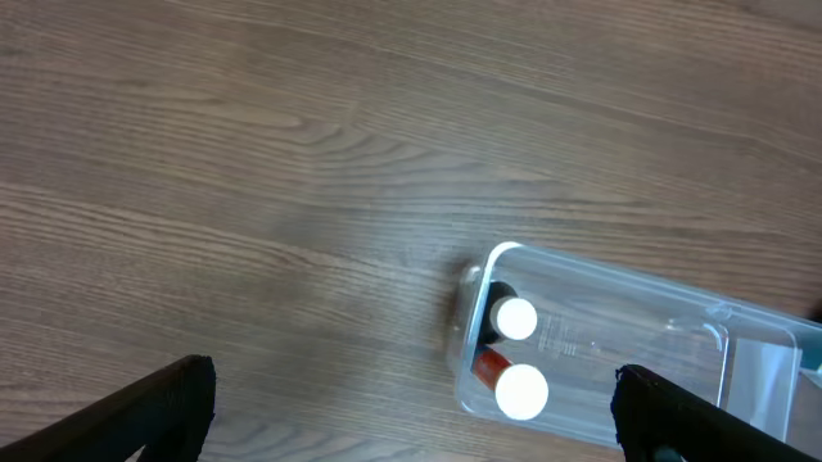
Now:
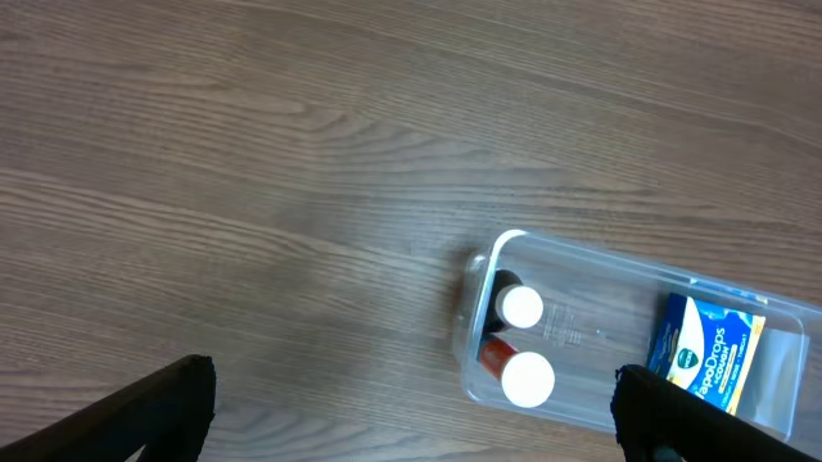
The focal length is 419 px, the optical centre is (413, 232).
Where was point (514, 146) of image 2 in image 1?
[508, 159]
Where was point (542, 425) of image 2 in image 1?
[537, 437]
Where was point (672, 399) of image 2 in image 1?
on the gripper
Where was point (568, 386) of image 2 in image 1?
[562, 398]
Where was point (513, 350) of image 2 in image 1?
[507, 362]
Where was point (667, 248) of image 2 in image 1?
[660, 259]
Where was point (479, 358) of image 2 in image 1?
[474, 370]
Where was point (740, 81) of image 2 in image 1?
[730, 95]
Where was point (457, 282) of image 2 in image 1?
[453, 294]
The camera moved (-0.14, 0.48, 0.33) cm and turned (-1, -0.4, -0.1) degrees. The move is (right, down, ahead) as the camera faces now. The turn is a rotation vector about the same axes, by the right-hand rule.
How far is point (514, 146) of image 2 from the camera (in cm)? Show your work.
Match in image 1: (508, 159)
Lens distortion: small
Corrected for the turn = (508, 159) rotated by (1, 0.4, 0.1) degrees = (512, 151)
Disparity in y = 151 - 146 = 5 px, too small to triangulate
Depth: about 42.2 cm
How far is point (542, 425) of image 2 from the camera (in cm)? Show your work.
Match in image 1: (537, 437)
Lens distortion: small
Corrected for the turn = (537, 437) rotated by (1, 0.4, 0.1) degrees = (539, 429)
Disparity in y = 429 - 425 = 4 px, too small to triangulate
Depth: about 40.4 cm
